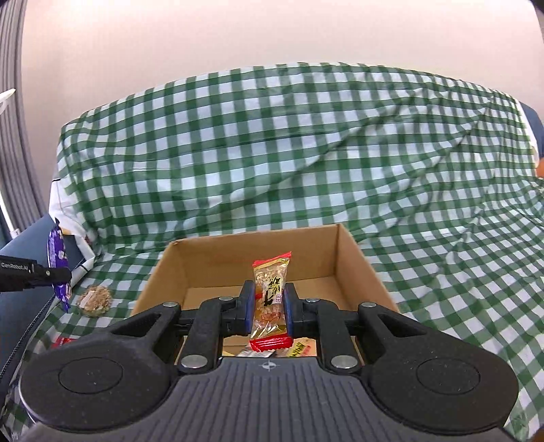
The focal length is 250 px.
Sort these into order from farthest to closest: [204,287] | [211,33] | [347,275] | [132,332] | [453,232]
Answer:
1. [211,33]
2. [453,232]
3. [204,287]
4. [347,275]
5. [132,332]

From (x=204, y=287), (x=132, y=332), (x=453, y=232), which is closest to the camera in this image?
(x=132, y=332)

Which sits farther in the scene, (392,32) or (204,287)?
(392,32)

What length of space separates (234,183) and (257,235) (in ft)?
0.796

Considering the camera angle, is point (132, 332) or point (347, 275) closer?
point (132, 332)

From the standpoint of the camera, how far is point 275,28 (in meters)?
0.612

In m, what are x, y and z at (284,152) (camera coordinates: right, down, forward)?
(0.035, -0.183, 0.601)

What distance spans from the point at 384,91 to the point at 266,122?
0.347m

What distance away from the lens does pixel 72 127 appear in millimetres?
533

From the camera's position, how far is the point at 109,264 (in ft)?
1.817

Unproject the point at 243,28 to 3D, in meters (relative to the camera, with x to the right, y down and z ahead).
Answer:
(-0.081, -0.620, 0.608)

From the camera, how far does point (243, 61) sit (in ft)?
2.140

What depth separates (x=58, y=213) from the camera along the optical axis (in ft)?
1.623

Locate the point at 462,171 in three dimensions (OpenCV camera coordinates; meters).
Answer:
(0.594, -0.176, 0.604)

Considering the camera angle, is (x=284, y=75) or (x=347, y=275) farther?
(x=284, y=75)

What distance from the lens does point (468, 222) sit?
0.565m

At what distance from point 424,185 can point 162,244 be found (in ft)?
2.342

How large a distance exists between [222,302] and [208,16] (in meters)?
0.874

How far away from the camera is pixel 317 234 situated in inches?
15.83

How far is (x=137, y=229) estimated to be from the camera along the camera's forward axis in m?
0.628

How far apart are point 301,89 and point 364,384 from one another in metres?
0.660

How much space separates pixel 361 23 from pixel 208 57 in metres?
0.519

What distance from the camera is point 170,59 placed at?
0.633 meters
